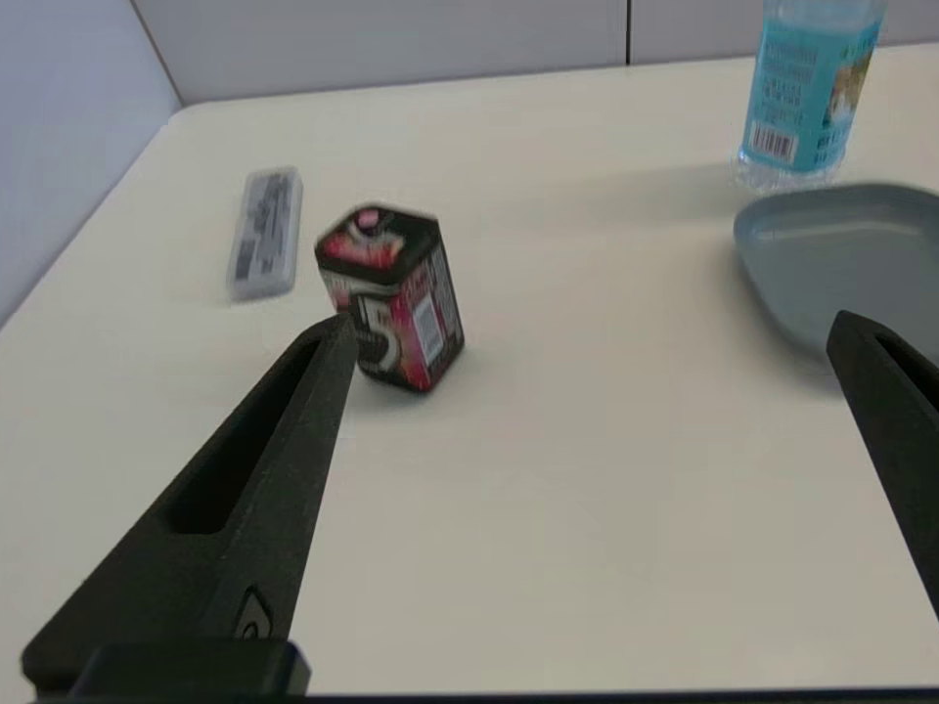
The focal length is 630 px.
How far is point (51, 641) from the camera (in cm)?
6.0
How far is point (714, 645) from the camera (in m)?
0.225
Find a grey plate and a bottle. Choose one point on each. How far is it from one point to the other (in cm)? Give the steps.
Grey plate: at (876, 250), depth ≈ 36.2 cm
Bottle: at (820, 32), depth ≈ 33.3 cm
Offset in the image plane ≈ 12.0 cm
Depth offset = 36.2 - 33.3 = 2.9 cm
Total distance = √(offset in the image plane² + depth offset²) = √(12.0² + 2.9²) = 12.3 cm
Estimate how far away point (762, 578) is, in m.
0.240
